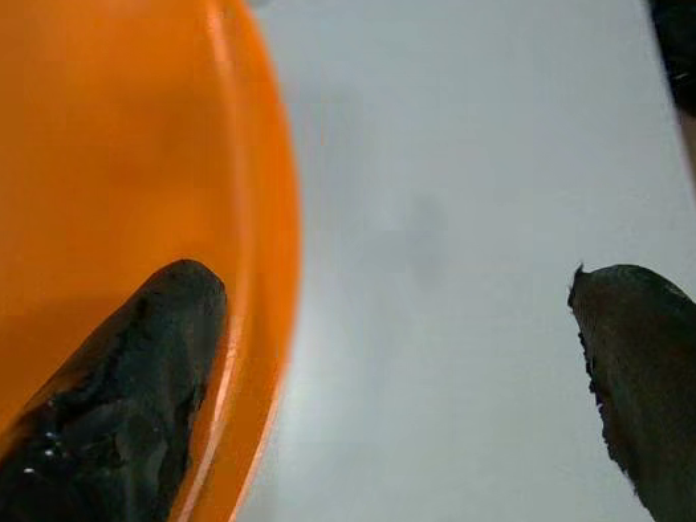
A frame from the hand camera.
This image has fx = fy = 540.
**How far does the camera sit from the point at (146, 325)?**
Roughly 2.9 inches.

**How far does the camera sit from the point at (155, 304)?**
Roughly 3.1 inches.

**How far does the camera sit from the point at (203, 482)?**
Roughly 3.4 inches.

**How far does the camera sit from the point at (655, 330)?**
Roughly 3.1 inches.

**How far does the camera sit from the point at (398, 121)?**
Roughly 8.7 inches.

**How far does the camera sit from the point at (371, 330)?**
Roughly 7.4 inches.

